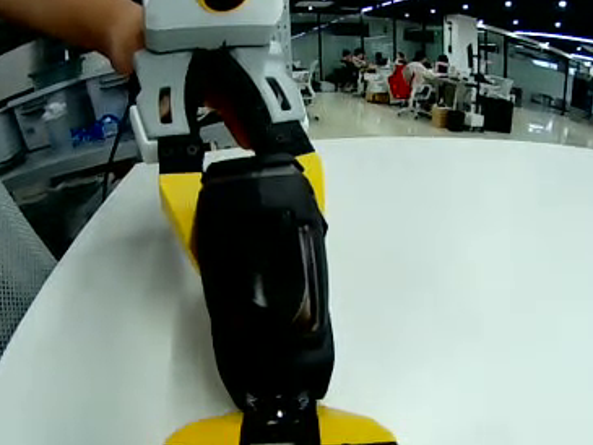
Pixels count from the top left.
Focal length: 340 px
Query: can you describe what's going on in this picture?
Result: a gripper with yellow and black parts is over a big white table, with someone's arm reaching in at the top left. behind it is a bright open office where people are sitting at desks. there are some bins or containers off to the left.
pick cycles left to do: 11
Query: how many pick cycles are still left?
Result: there are 11 pick cycles left.
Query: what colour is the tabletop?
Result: the tabletop is white.
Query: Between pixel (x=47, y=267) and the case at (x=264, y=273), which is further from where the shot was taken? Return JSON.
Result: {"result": "pixel (x=47, y=267)"}
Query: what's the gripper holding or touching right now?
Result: looks like a glossy black object
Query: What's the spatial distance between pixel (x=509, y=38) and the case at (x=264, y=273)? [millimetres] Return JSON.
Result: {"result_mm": 6875}
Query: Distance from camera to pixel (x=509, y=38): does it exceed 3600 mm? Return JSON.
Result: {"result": true}
